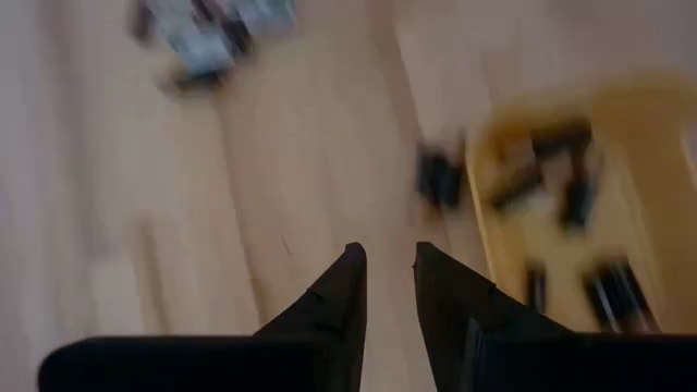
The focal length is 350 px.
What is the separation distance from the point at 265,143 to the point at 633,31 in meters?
0.239

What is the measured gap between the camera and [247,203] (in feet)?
0.815

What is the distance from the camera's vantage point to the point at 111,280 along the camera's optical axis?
0.268m

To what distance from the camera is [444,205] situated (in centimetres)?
21.2

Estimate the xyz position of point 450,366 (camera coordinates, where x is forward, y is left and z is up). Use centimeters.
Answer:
(7.4, -2.1, -3.5)

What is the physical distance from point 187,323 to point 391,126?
7.90 inches

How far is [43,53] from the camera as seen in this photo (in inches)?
11.42

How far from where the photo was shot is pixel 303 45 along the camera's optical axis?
245 millimetres

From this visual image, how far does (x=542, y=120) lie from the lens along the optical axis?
0.210 m

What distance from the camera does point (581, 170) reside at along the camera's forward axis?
0.205 meters

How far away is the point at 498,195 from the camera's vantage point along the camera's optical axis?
0.705ft

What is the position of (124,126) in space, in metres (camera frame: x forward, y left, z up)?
(0.271, 0.176, 0.056)

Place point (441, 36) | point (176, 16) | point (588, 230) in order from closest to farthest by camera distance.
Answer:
point (588, 230)
point (441, 36)
point (176, 16)

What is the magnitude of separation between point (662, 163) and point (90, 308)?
39.2 cm

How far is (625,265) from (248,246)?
233 millimetres

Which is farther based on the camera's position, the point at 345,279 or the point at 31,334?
the point at 31,334

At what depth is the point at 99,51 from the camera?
27.9 centimetres

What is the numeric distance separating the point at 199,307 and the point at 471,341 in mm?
236

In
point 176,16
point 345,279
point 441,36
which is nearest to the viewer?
point 345,279

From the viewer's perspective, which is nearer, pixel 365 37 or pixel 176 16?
pixel 365 37

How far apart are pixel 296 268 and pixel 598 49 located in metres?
0.232

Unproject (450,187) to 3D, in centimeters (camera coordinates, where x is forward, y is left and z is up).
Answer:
(21.1, -5.9, 0.7)

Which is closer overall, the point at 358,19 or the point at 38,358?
the point at 358,19
